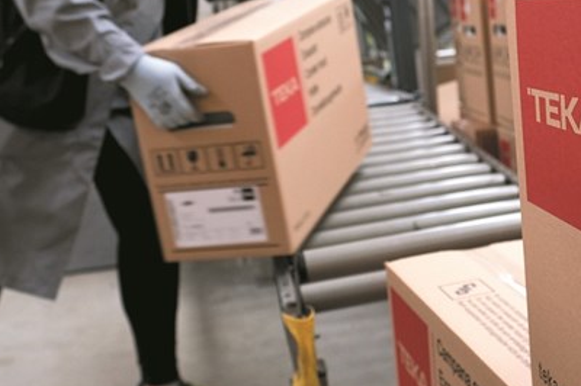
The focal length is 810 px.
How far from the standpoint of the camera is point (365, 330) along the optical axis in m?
2.48

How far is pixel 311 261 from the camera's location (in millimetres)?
1418

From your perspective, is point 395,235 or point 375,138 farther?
point 375,138

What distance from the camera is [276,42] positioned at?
55.1 inches

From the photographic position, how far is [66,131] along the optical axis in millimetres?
1578

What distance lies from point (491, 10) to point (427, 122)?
0.55 m

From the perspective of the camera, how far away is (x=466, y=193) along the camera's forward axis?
1.63 metres

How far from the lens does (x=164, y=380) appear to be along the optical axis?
6.06ft

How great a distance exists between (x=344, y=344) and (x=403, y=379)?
1307 mm

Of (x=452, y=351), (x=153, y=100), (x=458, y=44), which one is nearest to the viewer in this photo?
(x=452, y=351)

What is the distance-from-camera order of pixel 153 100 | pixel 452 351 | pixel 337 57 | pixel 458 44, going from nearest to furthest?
pixel 452 351
pixel 153 100
pixel 337 57
pixel 458 44

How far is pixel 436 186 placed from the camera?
5.59 ft

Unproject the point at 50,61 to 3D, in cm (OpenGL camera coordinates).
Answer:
(-44, 25, -154)

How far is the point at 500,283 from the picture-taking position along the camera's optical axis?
96 cm

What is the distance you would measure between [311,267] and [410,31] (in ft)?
4.72

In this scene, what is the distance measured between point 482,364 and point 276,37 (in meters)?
0.79

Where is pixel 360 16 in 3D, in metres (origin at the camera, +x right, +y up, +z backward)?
(0.37, 0.92, -4.14)

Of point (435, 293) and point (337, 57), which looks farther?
point (337, 57)

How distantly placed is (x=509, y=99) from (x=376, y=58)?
2377 mm

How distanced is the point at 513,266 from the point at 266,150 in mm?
498

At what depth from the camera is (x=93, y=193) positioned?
3.23 m

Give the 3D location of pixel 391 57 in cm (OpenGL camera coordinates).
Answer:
(37, 50, -291)

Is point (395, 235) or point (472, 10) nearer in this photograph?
point (395, 235)
